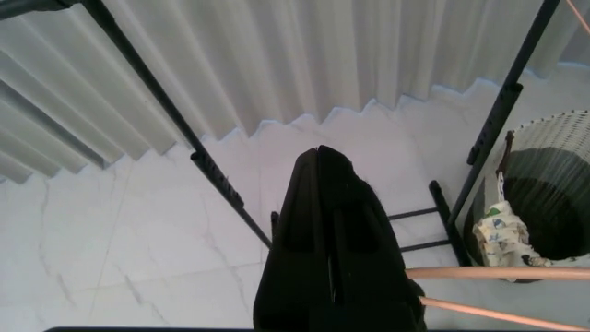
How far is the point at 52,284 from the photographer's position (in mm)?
1440

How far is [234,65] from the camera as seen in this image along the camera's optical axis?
1.381m

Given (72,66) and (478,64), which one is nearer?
(72,66)

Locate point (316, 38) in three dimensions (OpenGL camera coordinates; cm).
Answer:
(10.3, 57.1, -131.1)

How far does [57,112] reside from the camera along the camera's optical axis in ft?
4.742

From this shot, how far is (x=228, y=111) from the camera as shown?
161.2 centimetres

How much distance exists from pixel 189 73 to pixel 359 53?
78.5cm

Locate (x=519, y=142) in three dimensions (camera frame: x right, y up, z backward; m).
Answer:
(0.728, 0.081, -0.951)

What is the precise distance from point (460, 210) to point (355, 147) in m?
0.596

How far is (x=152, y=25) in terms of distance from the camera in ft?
3.805

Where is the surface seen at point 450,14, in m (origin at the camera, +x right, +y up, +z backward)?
(0.652, 0.638, -1.225)

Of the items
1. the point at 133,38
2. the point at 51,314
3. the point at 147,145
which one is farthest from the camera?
the point at 147,145

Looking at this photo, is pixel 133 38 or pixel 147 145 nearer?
pixel 133 38

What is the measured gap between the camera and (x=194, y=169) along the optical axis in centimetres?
165.0

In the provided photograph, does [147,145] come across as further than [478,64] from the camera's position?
Yes

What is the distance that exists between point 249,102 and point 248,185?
44.2cm

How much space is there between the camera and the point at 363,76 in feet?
4.813

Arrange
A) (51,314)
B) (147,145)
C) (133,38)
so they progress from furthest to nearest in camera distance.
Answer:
(147,145), (51,314), (133,38)

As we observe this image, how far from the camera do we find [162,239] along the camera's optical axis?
1.453m

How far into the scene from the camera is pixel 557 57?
54.93 inches

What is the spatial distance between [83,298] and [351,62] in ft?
5.447

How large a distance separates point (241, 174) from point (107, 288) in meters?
0.818

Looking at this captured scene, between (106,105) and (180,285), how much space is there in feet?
3.052
